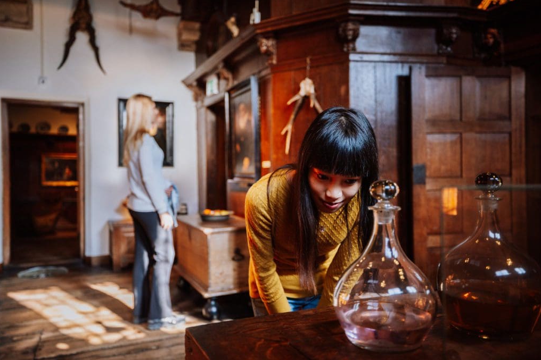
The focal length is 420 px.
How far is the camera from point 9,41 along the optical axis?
5.04m

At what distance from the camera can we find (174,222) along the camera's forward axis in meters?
3.03

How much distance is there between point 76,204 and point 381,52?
824 cm

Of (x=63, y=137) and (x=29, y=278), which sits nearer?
(x=29, y=278)

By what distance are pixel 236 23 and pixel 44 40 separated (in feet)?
8.07

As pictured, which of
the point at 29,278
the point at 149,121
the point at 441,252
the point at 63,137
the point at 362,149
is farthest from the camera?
the point at 63,137

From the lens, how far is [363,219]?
125 cm

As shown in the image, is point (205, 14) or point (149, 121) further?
point (205, 14)

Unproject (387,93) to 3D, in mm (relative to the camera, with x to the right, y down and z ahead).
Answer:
(934, -686, 3308)

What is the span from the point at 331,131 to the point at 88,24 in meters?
5.32

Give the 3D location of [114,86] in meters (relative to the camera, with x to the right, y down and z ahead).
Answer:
(-2.07, -1.24, 5.51)

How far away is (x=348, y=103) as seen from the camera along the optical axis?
3239mm

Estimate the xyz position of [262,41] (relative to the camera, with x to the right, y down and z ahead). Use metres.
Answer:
(-0.07, -1.19, 3.55)

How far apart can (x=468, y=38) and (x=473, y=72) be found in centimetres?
42

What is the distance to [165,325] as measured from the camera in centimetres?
311

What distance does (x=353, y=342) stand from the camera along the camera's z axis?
0.72m

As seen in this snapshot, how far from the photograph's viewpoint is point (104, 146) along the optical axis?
18.0 ft

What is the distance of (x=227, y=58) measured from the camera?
14.5 ft

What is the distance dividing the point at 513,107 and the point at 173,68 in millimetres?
4288

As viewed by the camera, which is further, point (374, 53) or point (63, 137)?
point (63, 137)

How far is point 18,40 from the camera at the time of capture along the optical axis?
5.08 metres

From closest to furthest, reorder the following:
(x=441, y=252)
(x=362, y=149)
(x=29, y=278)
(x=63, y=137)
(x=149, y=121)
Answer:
(x=441, y=252) → (x=362, y=149) → (x=149, y=121) → (x=29, y=278) → (x=63, y=137)

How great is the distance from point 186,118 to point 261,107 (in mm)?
2323
